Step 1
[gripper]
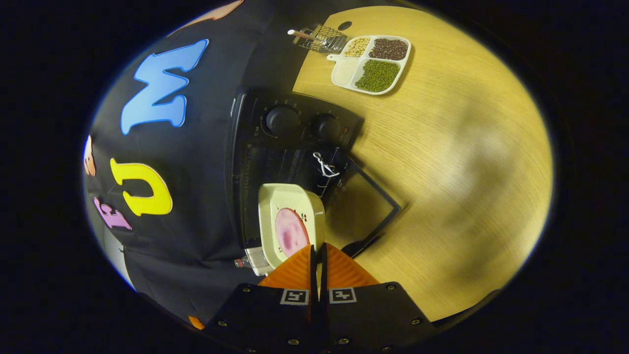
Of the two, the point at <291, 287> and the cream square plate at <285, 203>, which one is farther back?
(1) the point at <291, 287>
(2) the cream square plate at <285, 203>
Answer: 2
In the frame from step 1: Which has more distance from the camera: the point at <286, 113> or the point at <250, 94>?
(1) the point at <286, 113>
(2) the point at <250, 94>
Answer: 1
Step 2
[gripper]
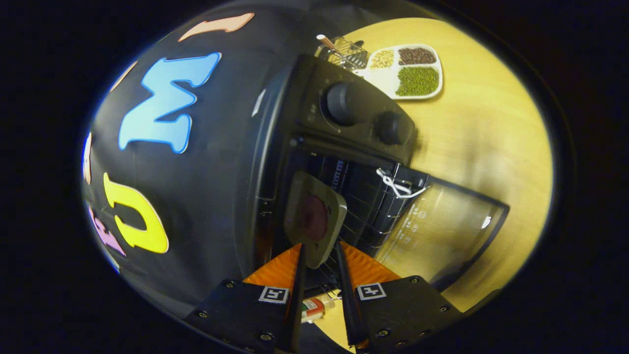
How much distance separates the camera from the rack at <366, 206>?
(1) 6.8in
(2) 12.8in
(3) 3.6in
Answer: 1
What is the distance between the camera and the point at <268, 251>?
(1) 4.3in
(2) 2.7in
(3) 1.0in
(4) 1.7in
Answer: 1
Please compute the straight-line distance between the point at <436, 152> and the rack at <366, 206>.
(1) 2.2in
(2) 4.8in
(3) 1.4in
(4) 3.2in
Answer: 2
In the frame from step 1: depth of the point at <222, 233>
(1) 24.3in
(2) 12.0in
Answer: 1
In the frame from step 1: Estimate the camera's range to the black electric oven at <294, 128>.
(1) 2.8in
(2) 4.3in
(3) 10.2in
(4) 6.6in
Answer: 4
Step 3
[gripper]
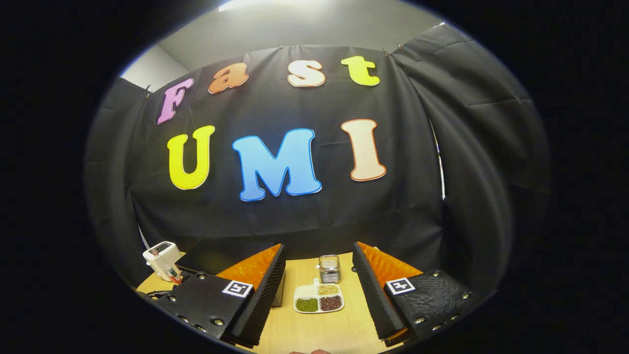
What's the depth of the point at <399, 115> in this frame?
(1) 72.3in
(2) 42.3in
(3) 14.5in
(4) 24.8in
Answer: 4
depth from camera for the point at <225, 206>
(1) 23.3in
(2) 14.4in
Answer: 1
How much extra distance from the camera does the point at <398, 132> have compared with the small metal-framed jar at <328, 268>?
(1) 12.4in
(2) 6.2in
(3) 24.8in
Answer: 2
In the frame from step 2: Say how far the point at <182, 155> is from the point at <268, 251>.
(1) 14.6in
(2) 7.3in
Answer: 1
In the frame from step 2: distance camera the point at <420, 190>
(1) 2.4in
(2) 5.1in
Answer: 2
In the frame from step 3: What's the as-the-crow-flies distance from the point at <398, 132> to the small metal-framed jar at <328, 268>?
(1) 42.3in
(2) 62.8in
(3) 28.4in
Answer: 3
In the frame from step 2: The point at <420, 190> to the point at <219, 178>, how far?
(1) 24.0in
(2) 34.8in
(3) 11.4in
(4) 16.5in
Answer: 4
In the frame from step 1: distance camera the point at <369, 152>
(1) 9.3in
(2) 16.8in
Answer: 1
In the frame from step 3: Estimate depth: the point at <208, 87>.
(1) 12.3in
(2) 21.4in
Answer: 2
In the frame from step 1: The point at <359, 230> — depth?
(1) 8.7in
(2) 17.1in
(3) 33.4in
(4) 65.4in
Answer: 1
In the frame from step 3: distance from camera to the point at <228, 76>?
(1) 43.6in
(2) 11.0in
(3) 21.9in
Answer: 3
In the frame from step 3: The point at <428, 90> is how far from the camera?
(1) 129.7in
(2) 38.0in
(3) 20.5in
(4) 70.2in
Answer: 3
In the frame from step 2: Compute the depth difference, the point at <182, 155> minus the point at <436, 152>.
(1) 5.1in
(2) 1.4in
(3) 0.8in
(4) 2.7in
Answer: 1
